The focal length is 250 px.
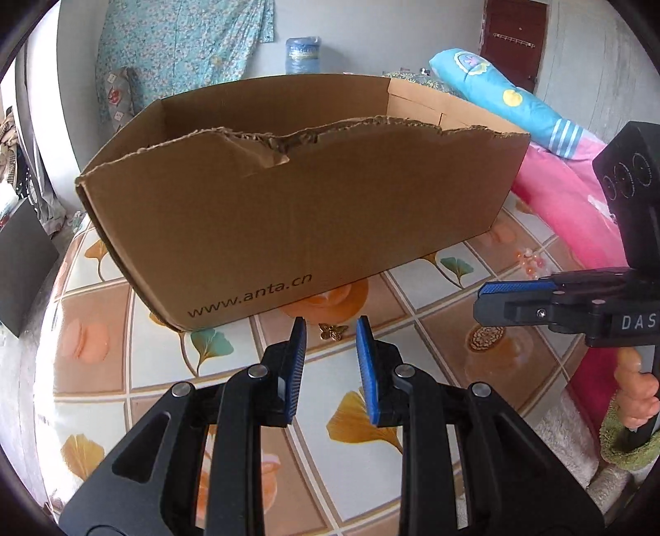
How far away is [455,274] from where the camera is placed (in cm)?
18.7

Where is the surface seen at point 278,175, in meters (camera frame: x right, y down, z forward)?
(-0.020, -0.033, 0.092)

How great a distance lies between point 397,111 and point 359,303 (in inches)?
10.89

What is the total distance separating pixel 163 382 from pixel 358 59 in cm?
231.7

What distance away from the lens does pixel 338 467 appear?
0.094 meters

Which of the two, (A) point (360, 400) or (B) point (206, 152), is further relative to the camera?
(A) point (360, 400)

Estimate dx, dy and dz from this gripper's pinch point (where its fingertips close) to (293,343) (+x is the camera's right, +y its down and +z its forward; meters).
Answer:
(-0.015, -0.002, -0.032)

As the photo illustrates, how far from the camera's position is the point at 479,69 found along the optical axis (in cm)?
48.0

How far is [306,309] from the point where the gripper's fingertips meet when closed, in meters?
0.033

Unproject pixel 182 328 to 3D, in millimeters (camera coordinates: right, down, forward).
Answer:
(-90, 40, 130)

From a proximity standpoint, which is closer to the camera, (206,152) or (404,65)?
(206,152)

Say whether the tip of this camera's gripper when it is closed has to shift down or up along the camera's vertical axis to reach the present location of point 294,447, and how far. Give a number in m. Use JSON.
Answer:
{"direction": "down", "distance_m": 0.057}

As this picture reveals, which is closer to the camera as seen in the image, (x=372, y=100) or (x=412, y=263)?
(x=412, y=263)

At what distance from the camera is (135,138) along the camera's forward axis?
114 millimetres

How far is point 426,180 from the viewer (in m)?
0.130

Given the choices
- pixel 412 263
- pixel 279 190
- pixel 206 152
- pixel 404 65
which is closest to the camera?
pixel 206 152

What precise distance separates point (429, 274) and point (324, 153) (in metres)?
0.132

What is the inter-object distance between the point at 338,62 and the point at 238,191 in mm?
2164

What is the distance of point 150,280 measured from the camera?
0.317ft

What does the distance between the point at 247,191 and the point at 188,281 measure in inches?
2.16

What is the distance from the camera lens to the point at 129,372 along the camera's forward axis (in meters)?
0.111

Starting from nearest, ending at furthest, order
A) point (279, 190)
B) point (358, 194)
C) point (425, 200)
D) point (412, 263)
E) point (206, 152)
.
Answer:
point (206, 152) < point (279, 190) < point (358, 194) < point (425, 200) < point (412, 263)

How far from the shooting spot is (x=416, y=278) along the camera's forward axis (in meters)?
0.182

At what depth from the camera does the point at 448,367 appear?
13.3 centimetres

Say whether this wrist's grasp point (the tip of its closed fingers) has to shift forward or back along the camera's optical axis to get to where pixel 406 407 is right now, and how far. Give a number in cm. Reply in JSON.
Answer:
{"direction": "back", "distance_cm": 6.4}

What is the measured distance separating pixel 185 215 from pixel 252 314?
83mm

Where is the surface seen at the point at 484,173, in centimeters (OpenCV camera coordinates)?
(11.1, -6.5, 15.2)
